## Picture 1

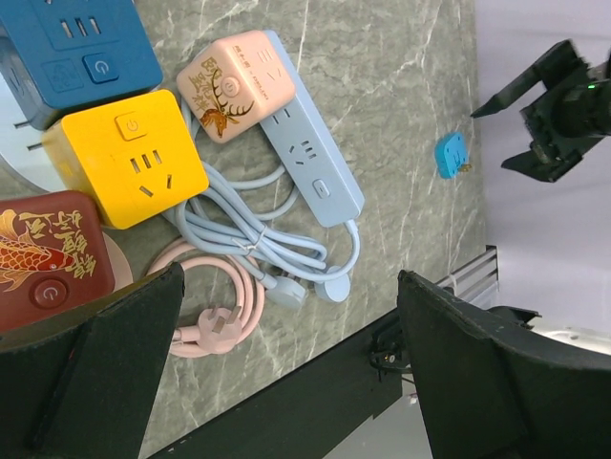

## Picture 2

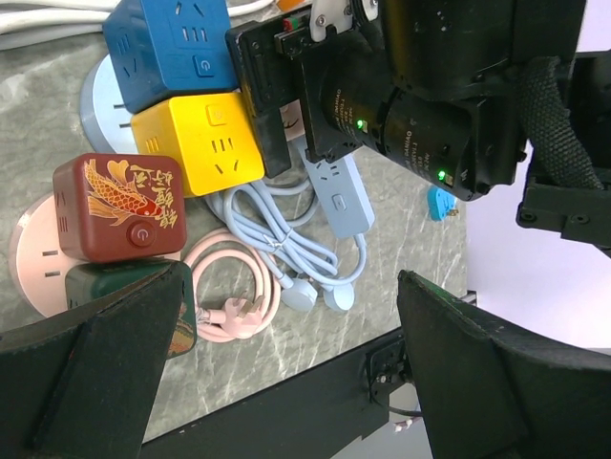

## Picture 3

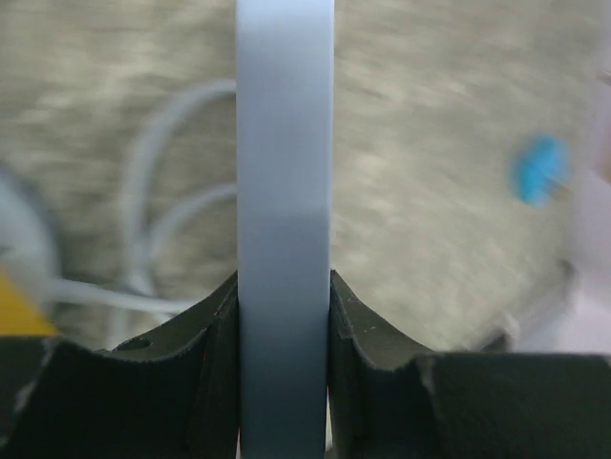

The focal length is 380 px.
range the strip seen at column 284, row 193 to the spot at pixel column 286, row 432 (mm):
70
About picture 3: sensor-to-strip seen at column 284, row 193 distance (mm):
99
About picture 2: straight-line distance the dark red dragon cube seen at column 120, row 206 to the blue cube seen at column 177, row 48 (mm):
97
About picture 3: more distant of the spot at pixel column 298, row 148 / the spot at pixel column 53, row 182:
spot at pixel column 53, row 182
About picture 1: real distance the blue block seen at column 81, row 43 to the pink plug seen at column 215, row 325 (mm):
204
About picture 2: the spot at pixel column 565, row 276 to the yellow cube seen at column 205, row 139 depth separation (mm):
423
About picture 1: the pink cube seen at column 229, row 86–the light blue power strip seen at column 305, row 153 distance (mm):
95
